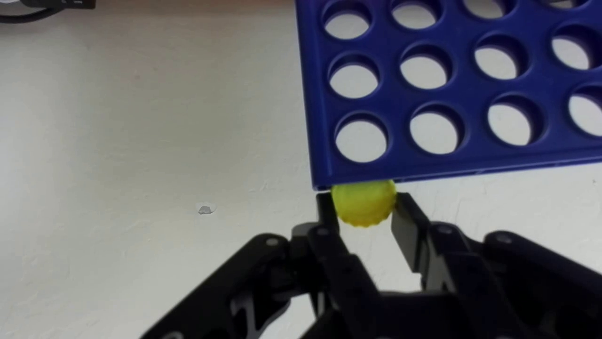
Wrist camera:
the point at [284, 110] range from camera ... 15.3 inches
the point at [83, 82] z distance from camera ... 14.3 inches
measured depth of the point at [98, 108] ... 14.1 inches
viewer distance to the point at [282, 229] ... 14.3 inches
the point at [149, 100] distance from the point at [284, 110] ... 5.7 inches
